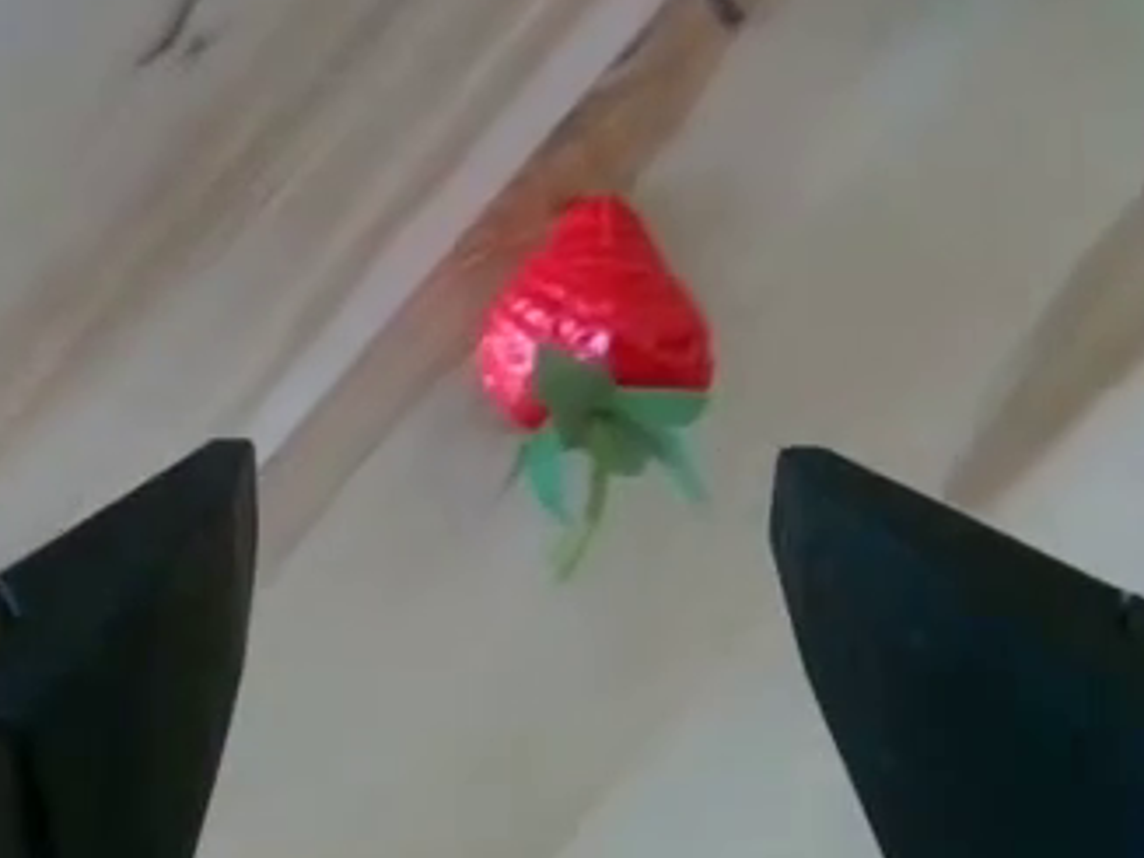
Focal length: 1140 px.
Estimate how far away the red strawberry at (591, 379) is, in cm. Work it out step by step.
Real span ≈ 2.9 cm
Edges: (509, 413), (707, 332)
Apparent span = √((707 - 509)² + (413 - 332)²) = 214 px
Distance = focal length · real span / apparent span = 1140 · 2.9 / 214 = 15.4 cm
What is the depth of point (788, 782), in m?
0.207
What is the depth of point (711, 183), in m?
0.177
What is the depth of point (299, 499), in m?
0.168
